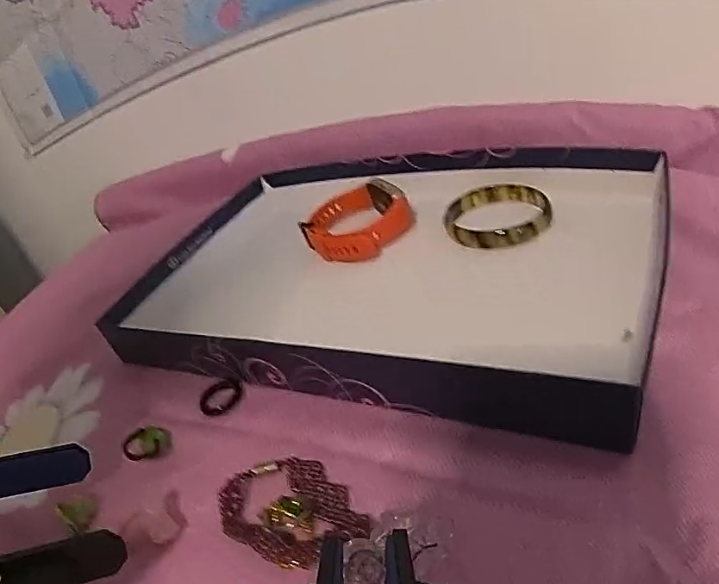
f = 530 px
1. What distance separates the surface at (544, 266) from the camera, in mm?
About 246 millimetres
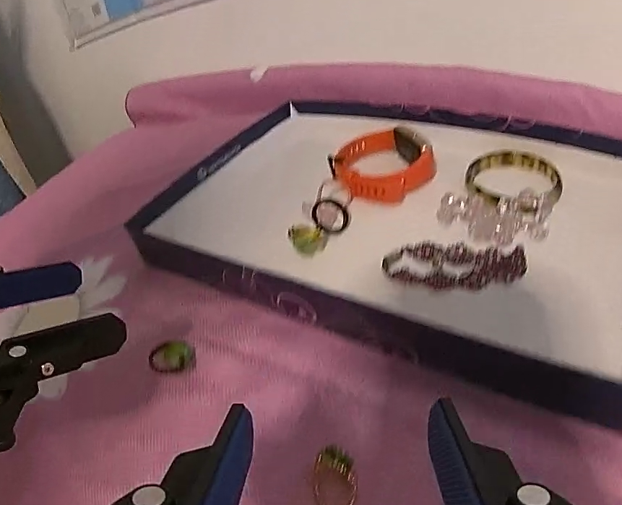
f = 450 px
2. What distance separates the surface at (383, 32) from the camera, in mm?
About 365 millimetres
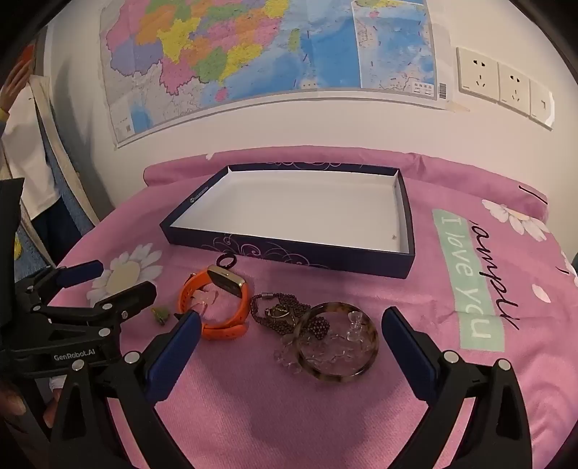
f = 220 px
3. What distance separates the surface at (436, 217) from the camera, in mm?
About 242 millimetres
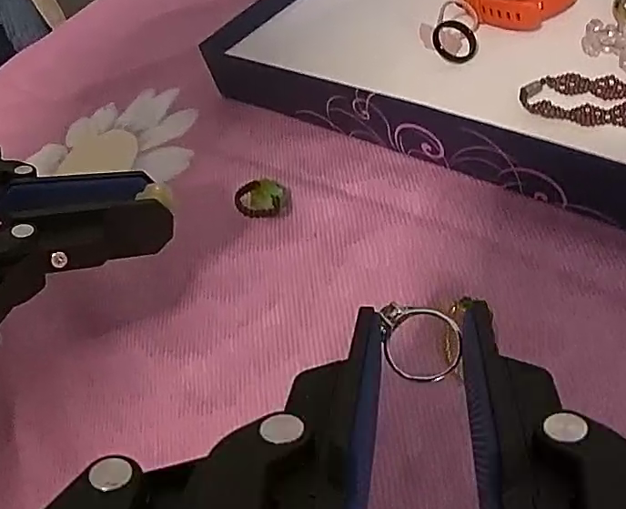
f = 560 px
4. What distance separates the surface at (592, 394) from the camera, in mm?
About 138 millimetres
